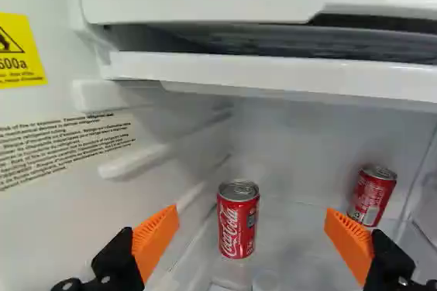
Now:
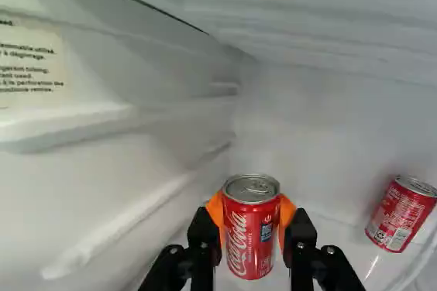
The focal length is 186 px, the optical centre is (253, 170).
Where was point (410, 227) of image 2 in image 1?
[377, 205]
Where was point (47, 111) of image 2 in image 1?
[130, 156]
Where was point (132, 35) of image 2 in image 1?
[164, 100]
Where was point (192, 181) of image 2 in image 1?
[206, 187]
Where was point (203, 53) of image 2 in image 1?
[204, 94]
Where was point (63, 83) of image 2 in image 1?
[135, 139]
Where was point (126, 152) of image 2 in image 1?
[165, 172]
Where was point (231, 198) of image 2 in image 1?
moved
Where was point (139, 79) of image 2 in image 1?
[170, 125]
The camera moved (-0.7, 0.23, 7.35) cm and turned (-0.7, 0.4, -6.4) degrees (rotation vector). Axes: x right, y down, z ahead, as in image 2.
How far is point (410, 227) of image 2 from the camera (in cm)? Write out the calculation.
Match in image 1: (377, 205)
Lens distortion: small
With the camera's turn undone = (377, 205) rotated by (0.7, -0.4, 6.4) degrees = (370, 216)
Disparity in x = 370 − 410 = -40 px
Pixels from centre = 370 − 253 = 117 px
Depth = (focal length × move right − pixels from centre × move ahead) ÷ disparity = (186 × (-0.7) − 117 × 7.35) ÷ (-40) = (-130.2 − 859.95) ÷ (-40) = -990.15 ÷ (-40) = 24.8 cm
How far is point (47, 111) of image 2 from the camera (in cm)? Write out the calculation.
Match in image 1: (130, 156)
Lens distortion: too large to triangulate
Estimated depth ≈ 8.7 cm
